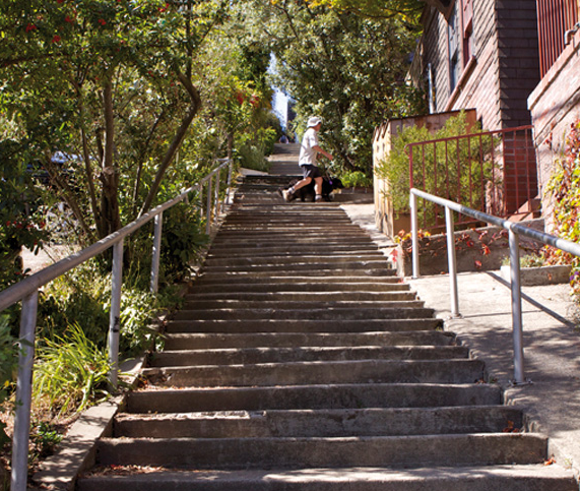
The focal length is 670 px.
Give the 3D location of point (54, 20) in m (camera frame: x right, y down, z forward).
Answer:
(-1.48, -1.41, 4.22)

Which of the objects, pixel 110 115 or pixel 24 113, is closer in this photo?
pixel 24 113

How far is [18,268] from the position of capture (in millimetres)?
4948

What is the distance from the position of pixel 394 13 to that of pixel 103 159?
11235 mm

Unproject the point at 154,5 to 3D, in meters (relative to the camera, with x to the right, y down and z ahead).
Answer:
(-1.00, -1.77, 4.93)

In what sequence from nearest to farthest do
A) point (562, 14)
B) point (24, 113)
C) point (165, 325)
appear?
point (24, 113) → point (165, 325) → point (562, 14)

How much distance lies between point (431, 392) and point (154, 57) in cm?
338

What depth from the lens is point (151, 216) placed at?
517 centimetres

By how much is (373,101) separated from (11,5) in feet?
45.3

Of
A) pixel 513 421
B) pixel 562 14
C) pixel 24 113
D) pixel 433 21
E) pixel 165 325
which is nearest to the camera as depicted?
pixel 513 421

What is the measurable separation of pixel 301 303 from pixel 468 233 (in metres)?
2.20

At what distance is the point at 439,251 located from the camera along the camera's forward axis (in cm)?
690

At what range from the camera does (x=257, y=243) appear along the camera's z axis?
8564 mm

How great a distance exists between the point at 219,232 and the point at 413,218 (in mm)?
3837

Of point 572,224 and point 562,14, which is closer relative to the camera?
point 572,224

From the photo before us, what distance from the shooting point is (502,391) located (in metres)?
3.87

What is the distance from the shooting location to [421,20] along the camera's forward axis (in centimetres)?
1669

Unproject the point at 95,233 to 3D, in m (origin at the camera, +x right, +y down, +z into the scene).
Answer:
(-1.92, -0.12, 6.61)

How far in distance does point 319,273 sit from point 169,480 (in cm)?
412

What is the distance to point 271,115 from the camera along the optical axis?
29811mm

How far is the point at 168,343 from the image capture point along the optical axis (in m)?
4.95

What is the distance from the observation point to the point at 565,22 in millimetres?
6871

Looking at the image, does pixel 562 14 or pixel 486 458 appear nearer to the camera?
pixel 486 458
